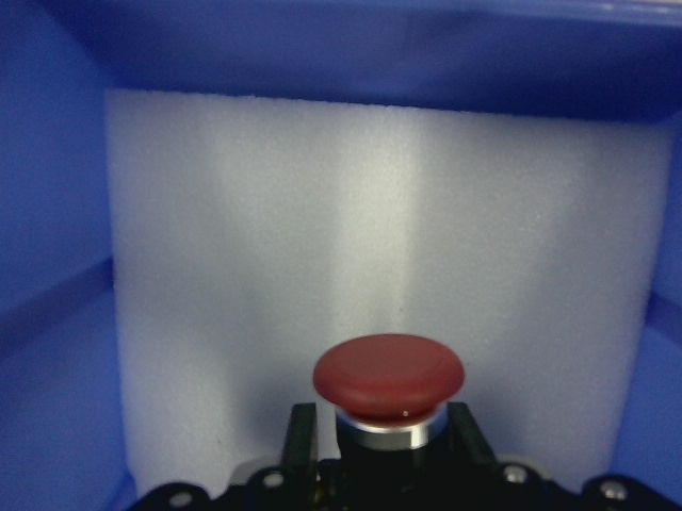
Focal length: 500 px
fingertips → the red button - 3.5 centimetres
